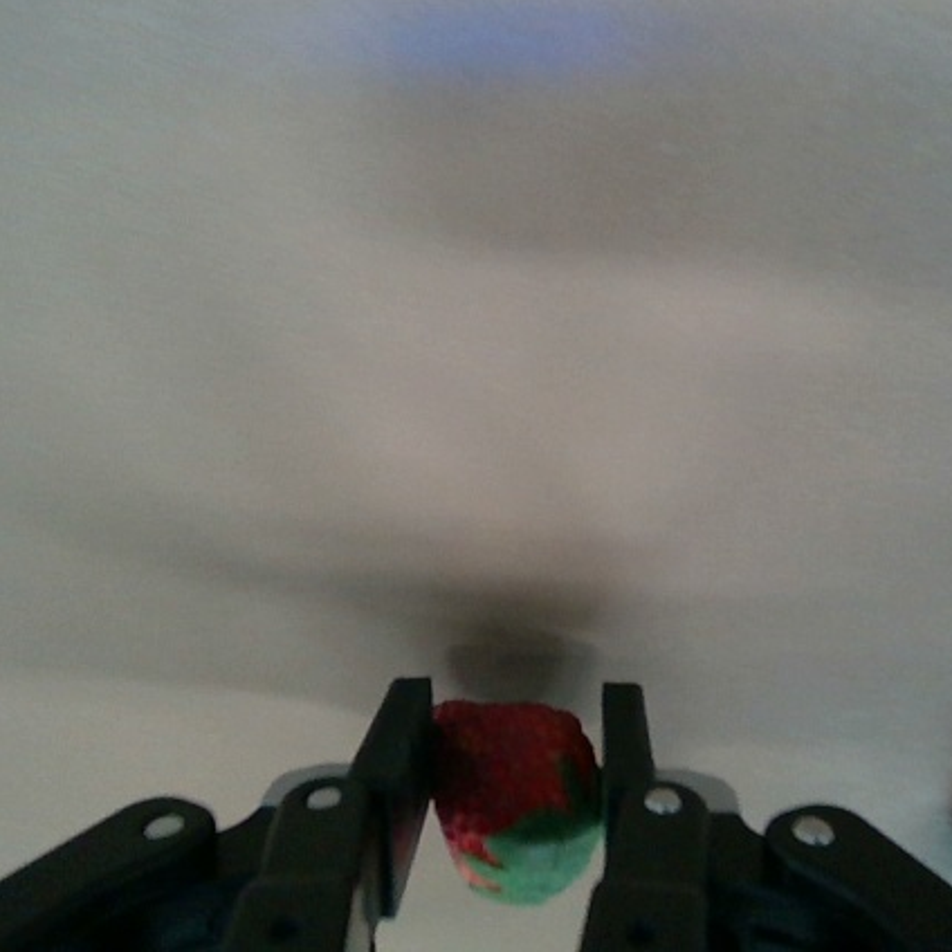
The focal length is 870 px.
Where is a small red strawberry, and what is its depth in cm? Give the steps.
Position in the image: (515, 777)
Edge pixels: (518, 703), (518, 903)
Apparent span = 903 - 703 = 200 px
Actual span ~ 3.2 cm
Depth = focal length * actual span / apparent span = 870 * 3.2 / 200 = 13.9 cm
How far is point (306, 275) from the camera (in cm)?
13.0
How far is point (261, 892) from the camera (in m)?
0.09
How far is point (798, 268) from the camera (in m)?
0.13
